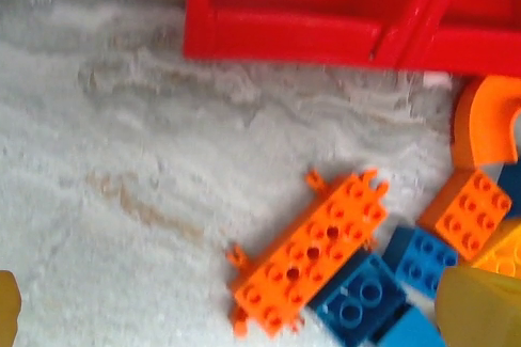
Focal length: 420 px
Operator: If the orange brick seen at <467, 210> were pushed to the right in the image, would it end up nearer the photo's centre?
A) no B) yes
Robot: A
Operator: Turn the image a quarter turn anticlockwise: which of the orange brick seen at <467, 210> or the curved orange arch is then nearer the right-hand edge?
A) the orange brick B) the curved orange arch
Robot: A
Operator: If I flick the curved orange arch sideways toward whichever left-or-right border of the image is farthest, does it go left or right?
A) right B) left
Robot: B
